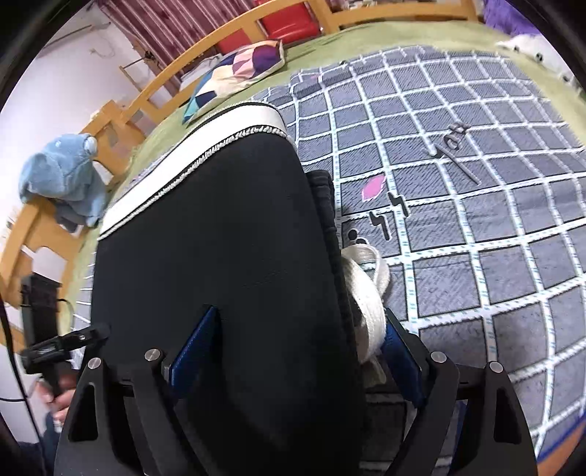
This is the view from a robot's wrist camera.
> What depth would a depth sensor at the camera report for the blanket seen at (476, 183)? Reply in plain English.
11.8 cm or so.
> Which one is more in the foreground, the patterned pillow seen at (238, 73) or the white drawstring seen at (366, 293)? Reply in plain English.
The nearer one is the white drawstring.
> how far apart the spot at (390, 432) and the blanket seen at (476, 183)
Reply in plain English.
My estimate is 16.5 cm.
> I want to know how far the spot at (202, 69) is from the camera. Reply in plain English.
That's 132.6 cm.
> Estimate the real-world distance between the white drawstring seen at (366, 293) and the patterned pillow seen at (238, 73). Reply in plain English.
roughly 68.6 cm
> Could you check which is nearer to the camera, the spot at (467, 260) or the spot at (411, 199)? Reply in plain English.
It's the spot at (467, 260).
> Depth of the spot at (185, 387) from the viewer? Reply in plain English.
6.5 cm or so.
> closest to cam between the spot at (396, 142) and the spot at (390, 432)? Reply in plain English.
The spot at (390, 432), I think.
